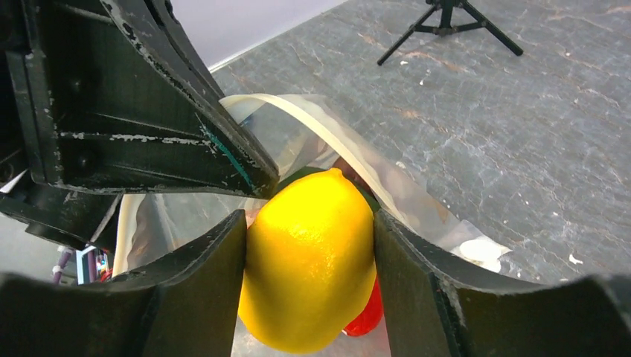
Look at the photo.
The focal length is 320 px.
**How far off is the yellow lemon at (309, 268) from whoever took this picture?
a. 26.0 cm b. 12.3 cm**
b

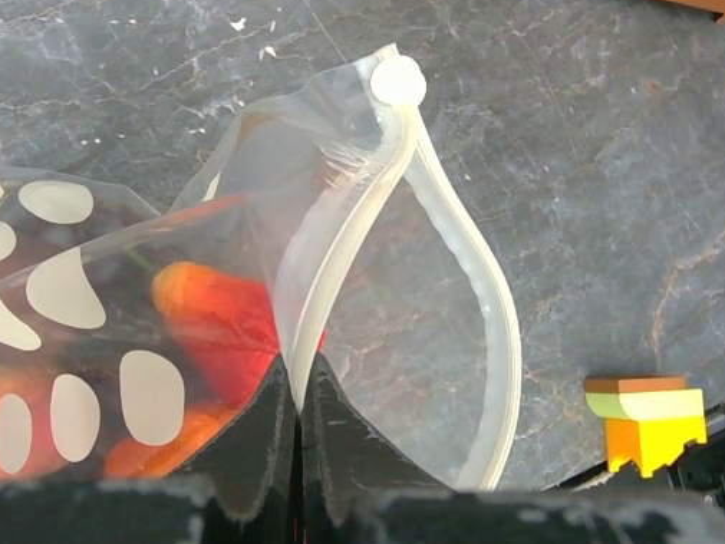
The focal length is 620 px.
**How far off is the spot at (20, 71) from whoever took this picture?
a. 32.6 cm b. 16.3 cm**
a

